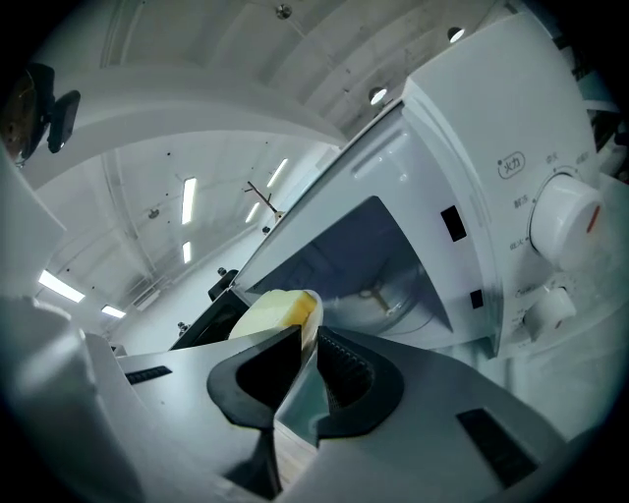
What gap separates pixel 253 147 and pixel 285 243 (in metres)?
4.22

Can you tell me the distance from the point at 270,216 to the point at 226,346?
5500mm

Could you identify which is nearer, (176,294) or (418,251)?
(418,251)

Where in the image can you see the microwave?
(462, 129)

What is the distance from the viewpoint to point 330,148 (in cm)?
398.6

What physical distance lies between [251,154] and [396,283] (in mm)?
4313

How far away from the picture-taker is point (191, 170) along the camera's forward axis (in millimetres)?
2266

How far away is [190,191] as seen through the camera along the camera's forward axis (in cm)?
202.7

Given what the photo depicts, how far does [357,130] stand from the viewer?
150.06 inches

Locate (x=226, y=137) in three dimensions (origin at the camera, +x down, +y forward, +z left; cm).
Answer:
(-237.8, 235.4, 177.2)

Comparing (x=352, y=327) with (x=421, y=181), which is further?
(x=352, y=327)

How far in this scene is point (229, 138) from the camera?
243.0 cm

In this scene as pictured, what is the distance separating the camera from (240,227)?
16.608 feet

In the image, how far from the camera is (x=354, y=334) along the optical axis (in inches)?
3.36

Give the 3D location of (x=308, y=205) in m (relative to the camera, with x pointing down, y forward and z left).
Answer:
(-0.034, 0.106, 0.003)

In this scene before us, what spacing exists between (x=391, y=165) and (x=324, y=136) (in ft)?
11.62

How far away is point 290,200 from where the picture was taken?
5.03 meters

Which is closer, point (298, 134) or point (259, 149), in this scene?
point (298, 134)
